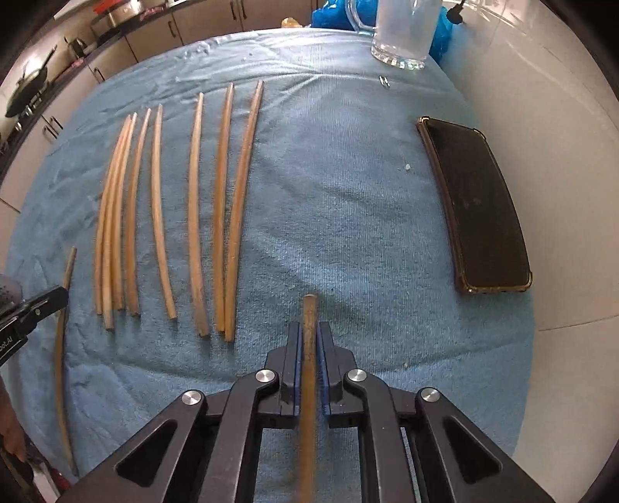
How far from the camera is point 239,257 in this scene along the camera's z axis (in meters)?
0.142

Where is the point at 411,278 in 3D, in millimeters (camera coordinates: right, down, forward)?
(65, 7, 136)

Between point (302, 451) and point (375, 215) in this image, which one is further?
point (375, 215)

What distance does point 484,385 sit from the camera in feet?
0.367

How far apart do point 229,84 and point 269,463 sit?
0.339m

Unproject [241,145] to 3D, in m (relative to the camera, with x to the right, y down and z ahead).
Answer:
(-0.051, -0.097, 0.167)

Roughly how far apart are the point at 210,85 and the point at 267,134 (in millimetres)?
132

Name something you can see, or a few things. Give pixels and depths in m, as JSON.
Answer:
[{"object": "bench towel", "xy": [348, 194], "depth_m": 0.152}]

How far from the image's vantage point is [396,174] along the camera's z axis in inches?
6.20

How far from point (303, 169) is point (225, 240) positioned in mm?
73

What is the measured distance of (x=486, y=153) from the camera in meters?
0.154

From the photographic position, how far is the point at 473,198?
14.3 centimetres

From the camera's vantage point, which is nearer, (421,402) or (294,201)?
(421,402)

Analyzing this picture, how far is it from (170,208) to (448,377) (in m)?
0.224

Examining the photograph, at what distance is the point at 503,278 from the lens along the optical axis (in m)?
0.126

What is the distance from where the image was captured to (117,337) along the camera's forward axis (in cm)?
12.6

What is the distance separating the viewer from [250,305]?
0.438ft
